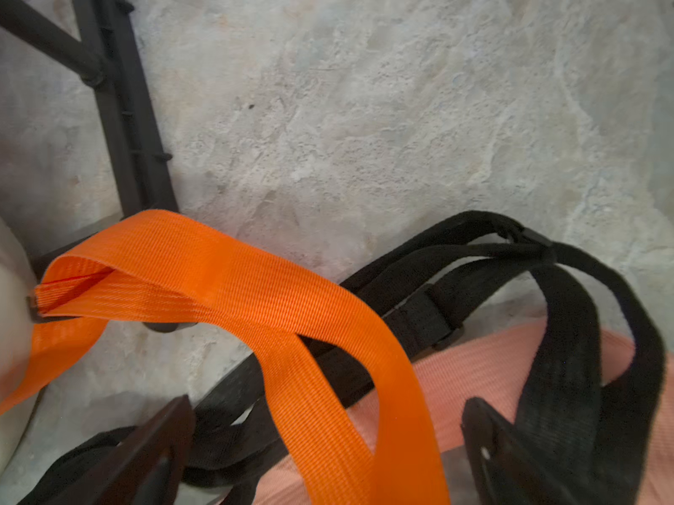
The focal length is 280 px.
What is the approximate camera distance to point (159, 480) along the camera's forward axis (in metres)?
0.076

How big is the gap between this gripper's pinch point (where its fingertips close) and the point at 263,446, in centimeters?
9.1

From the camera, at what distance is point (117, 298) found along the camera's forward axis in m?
0.157

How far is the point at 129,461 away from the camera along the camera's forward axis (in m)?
0.063

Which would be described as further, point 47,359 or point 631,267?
point 47,359

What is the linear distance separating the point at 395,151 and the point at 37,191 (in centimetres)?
27.4

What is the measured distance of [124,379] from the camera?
0.205m

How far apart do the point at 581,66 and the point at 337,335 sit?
0.193 meters

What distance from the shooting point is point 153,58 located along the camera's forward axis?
20.2 centimetres

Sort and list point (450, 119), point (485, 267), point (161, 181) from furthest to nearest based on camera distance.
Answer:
point (161, 181) > point (450, 119) > point (485, 267)

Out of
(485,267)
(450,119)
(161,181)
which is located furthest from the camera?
(161,181)

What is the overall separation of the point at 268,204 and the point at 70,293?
12.3 cm

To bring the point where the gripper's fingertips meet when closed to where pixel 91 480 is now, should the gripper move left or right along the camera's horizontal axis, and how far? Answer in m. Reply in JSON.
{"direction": "left", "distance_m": 0.049}

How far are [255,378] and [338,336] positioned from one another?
0.067 meters

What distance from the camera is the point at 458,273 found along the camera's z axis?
153mm

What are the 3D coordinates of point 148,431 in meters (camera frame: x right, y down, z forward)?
(-0.048, 0.043, 0.071)

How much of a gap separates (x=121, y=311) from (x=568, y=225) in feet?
0.826

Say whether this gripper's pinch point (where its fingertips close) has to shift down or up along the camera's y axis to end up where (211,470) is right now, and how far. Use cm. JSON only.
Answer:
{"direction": "down", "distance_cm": 6.7}

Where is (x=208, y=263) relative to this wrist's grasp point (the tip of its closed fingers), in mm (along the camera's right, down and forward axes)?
(-69, -45, 58)

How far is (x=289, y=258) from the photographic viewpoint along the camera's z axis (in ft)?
0.606

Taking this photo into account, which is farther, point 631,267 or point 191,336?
point 191,336

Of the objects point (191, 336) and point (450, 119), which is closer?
point (450, 119)

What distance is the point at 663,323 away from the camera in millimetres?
151

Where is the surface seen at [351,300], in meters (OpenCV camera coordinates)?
(0.007, 0.023, 0.148)

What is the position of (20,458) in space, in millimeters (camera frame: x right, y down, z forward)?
(-253, 154, 220)

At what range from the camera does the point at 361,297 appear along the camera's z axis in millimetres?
160
